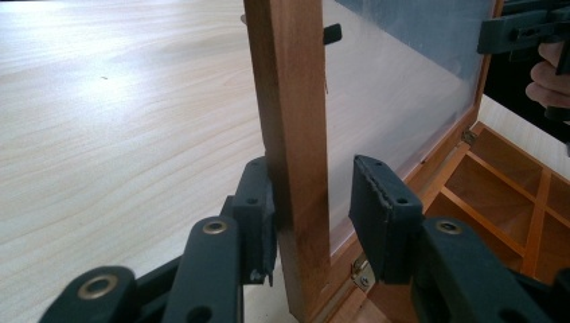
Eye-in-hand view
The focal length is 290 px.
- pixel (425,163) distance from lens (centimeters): 18.8
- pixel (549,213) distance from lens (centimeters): 20.2
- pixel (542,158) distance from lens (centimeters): 37.7
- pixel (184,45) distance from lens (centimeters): 30.4
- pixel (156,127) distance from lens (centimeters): 21.8
